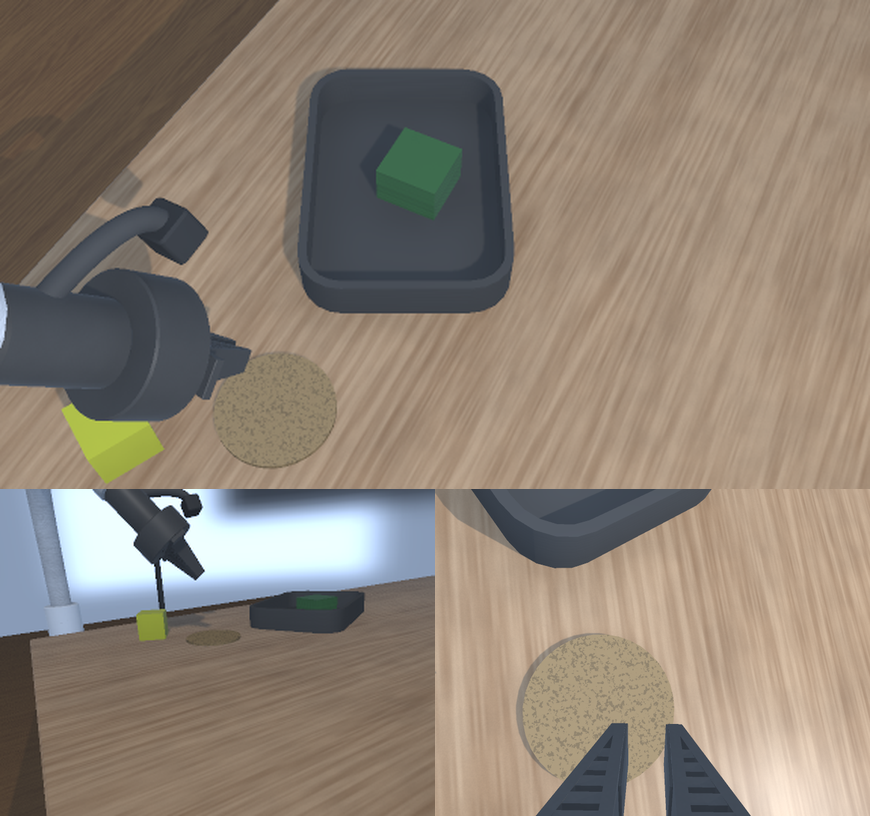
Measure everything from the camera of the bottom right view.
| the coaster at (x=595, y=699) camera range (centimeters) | 18 |
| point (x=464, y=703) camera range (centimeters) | 16 |
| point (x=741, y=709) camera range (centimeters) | 21 |
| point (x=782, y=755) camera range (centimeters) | 22 |
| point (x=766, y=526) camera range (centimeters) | 25 |
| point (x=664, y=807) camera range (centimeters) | 19 |
